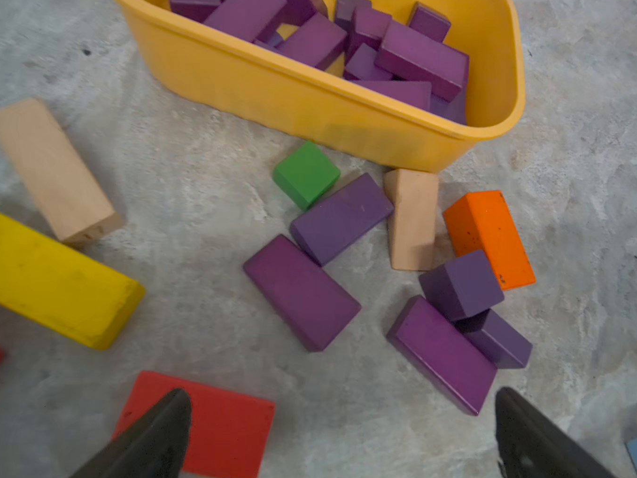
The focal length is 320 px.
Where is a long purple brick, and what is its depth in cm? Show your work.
Position in the image: (308, 299)
Endpoints: (258, 251), (339, 332)
Size in pixels = sqrt((339 - 258)^2 + (332 - 251)^2) = 115 px
Physical size ≈ 6.0 cm
Depth = focal length * physical size / size in pixels = 320 * 6.0 / 115 = 16.7 cm
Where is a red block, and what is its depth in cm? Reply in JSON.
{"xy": [229, 416], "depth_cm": 13.7}
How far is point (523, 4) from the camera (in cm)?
36.4
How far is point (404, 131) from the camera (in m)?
0.176
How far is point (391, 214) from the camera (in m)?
0.205
